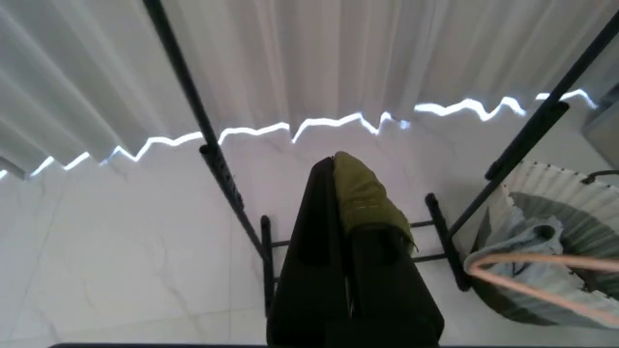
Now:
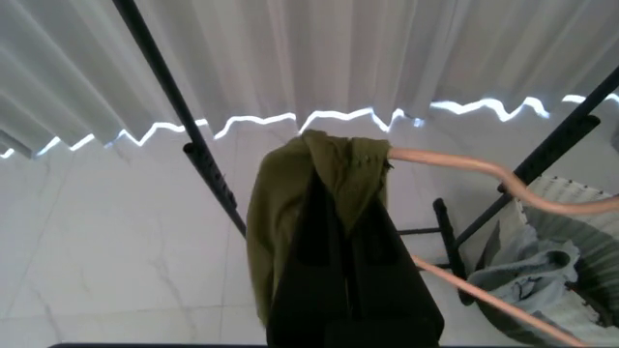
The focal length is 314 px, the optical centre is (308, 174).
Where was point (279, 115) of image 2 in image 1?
[272, 125]
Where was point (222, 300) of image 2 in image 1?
[229, 305]
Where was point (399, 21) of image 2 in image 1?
[383, 30]
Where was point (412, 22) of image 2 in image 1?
[394, 30]
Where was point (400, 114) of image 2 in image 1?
[388, 117]
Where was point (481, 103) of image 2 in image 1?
[462, 105]
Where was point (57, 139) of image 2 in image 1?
[51, 159]
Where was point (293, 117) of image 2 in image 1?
[286, 126]
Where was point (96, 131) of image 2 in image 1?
[91, 149]
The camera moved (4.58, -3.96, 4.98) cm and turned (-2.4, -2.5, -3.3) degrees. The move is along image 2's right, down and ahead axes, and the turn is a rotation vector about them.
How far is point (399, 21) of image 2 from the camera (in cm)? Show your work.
Same point in image 1: (383, 30)
Lens distortion: small
Without the rotation = (383, 30) rotated by (2.4, 2.5, 3.3) degrees = (408, 17)
Shift in x = 408 - 399 = 9 px, too small to triangulate
Estimated depth ≈ 110.2 cm
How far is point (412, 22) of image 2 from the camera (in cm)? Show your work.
Same point in image 1: (394, 30)
Lens distortion: small
Without the rotation = (394, 30) rotated by (2.4, 2.5, 3.3) degrees = (420, 17)
Shift in x = 420 - 412 = 8 px, too small to triangulate
Estimated depth ≈ 110.6 cm
